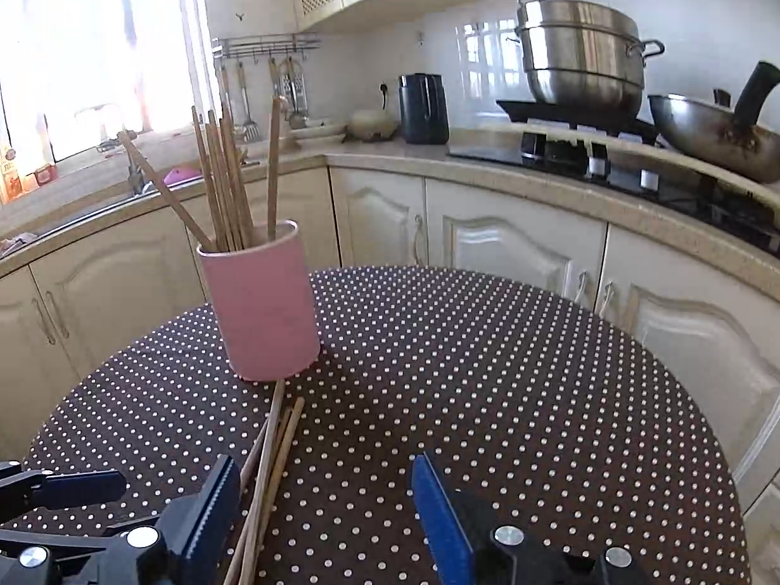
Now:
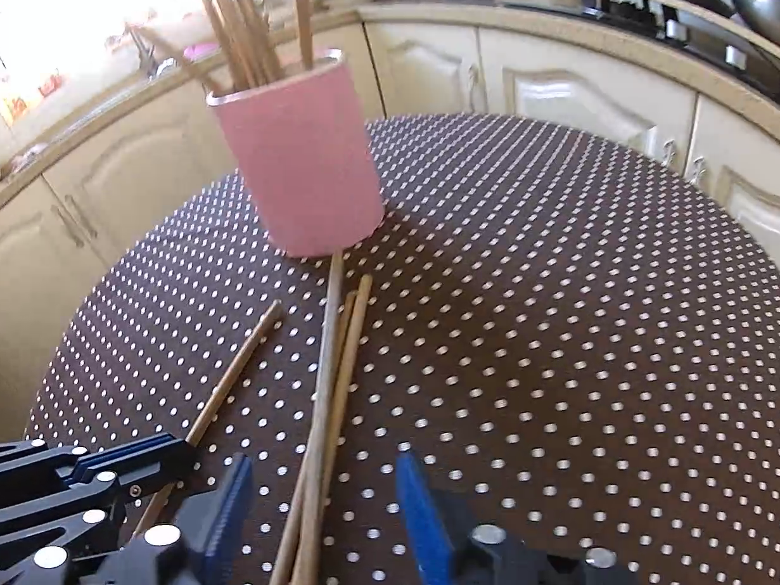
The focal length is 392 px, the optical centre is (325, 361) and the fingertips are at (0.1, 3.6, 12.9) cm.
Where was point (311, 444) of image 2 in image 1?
[252, 507]
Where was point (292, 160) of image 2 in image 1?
[255, 306]
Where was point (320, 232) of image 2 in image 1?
[270, 363]
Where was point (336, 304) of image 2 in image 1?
[276, 417]
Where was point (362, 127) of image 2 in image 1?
[311, 279]
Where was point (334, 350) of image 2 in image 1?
[272, 448]
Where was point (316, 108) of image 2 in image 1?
[276, 268]
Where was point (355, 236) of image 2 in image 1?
[296, 368]
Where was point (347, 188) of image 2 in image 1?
[293, 330]
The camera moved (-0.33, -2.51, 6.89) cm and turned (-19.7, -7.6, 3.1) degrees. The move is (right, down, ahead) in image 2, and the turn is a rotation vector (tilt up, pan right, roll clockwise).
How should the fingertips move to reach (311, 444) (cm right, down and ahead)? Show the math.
In image 1: (252, 507)
Lens distortion: too large to triangulate
Estimated depth ~ 15.2 cm
Right of the camera = (x - centre x) * depth / focal length = (311 - 325) * 15.2 / 392 = -0.5 cm
Down from the camera = (y - centre y) * depth / focal length = (444 - 361) * 15.2 / 392 = 3.2 cm
From the fingertips = (right, down, depth) - fingertips = (-0.5, 3.2, 15.2) - (0.1, 3.6, 12.9) = (-0.6, -0.4, 2.3) cm
Is that point where the fingertips would close? no
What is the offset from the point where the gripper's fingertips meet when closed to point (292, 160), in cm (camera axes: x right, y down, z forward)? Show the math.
In image 1: (255, 306)
Lens distortion: too large to triangulate
Estimated depth ~ 19.0 cm
Right of the camera ~ -1.8 cm
Down from the camera ~ -10.8 cm
From the fingertips = (right, down, depth) - fingertips = (-1.8, -10.8, 19.0) - (0.1, 3.6, 12.9) = (-1.9, -14.4, 6.1) cm
Is that point where the fingertips would close? no
